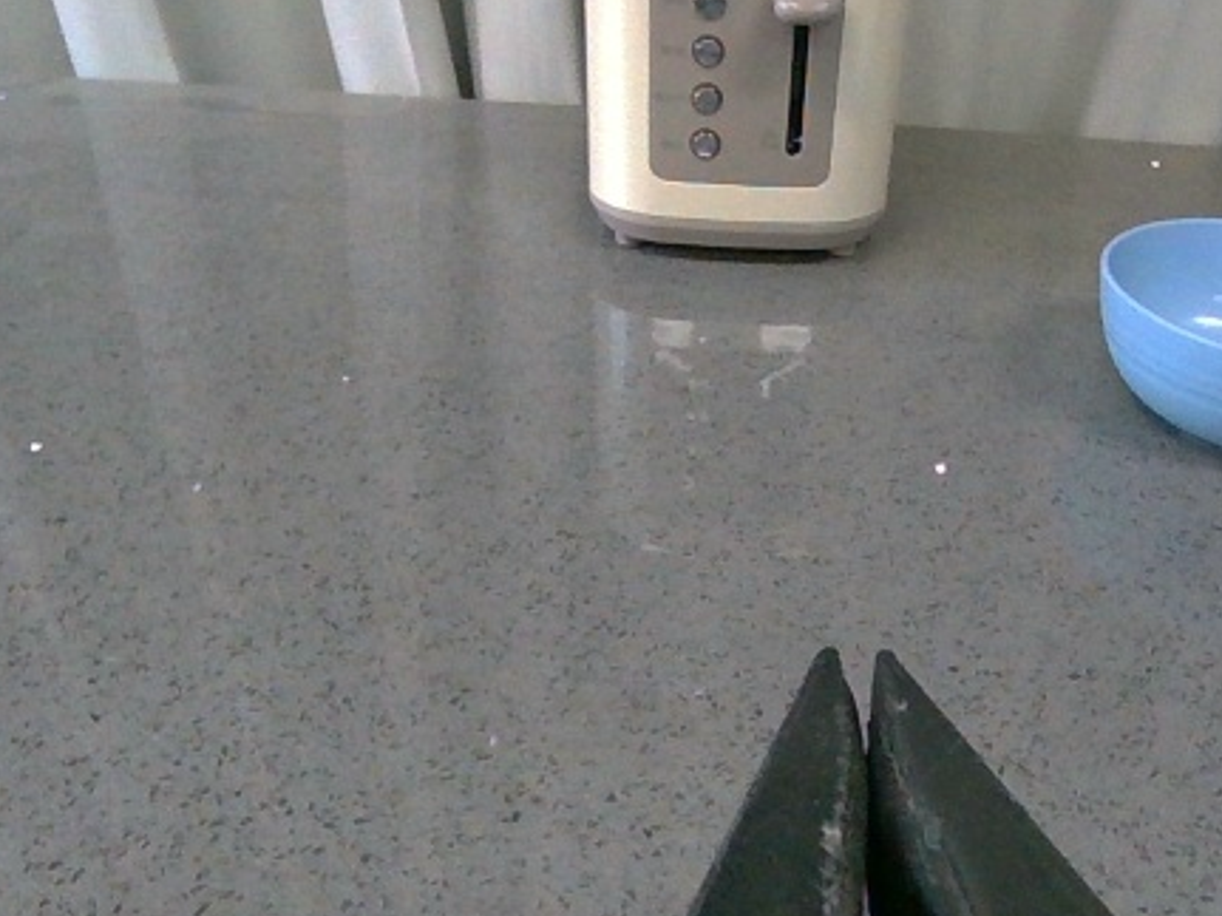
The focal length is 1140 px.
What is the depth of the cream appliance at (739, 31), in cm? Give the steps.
Physical size ≈ 14.1 cm
Endpoints: (588, 26), (902, 38)
Size in the image = sqrt((902 - 588)^2 + (38 - 26)^2) = 314 px
Distance = focal length * physical size / size in the image = 1140 * 14.1 / 314 = 51.2 cm
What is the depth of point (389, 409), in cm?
43.1
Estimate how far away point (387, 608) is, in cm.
33.3
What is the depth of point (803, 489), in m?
0.396
